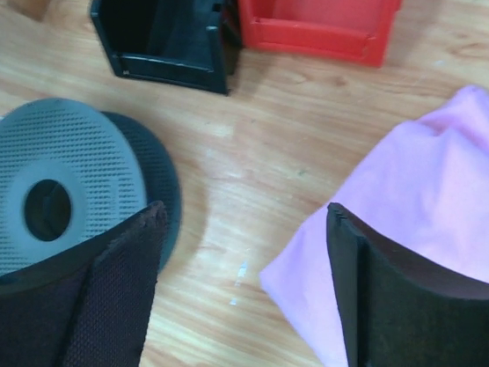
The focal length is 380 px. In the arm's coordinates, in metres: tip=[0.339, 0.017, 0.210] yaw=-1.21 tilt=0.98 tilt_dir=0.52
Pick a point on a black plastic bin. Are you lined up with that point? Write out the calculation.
Black plastic bin: pixel (163, 11)
Going straight down, the gripper lands at: (306, 205)
Offset right in the image ~ -0.144 m
Offset up in the image ~ 0.197 m
Image right, in the arm's axes = (cos(yaw), sin(yaw)) = (cos(-1.21), sin(-1.21)) = (0.353, -0.936)
Image up, in the arm's axes = (-sin(yaw), cos(yaw)) = (0.936, 0.353)
Move = offset right * image right + offset up * image up = -0.144 * (0.353, -0.936) + 0.197 * (0.936, 0.353) = (0.134, 0.204) m
Target = tip + move = (0.339, 0.017) + (0.134, 0.204) = (0.473, 0.221) m
Length of the move = sqrt(0.134**2 + 0.204**2) = 0.244 m
Lined up (within 0.02 m)? 0.244 >= 0.02, so no
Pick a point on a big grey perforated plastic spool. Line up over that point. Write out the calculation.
Big grey perforated plastic spool: pixel (54, 188)
Going straight down, the gripper lands at: (306, 205)
Offset right in the image ~ -0.227 m
Offset up in the image ~ 0.015 m
Image right, in the arm's axes = (cos(yaw), sin(yaw)) = (cos(-1.21), sin(-1.21)) = (0.353, -0.936)
Image up, in the arm's axes = (-sin(yaw), cos(yaw)) = (0.936, 0.353)
Move = offset right * image right + offset up * image up = -0.227 * (0.353, -0.936) + 0.015 * (0.936, 0.353) = (-0.066, 0.218) m
Target = tip + move = (0.339, 0.017) + (-0.066, 0.218) = (0.273, 0.235) m
Length of the move = sqrt((-0.066)**2 + 0.218**2) = 0.228 m
Lined up already (within 0.02 m)? 0.228 >= 0.02, so no
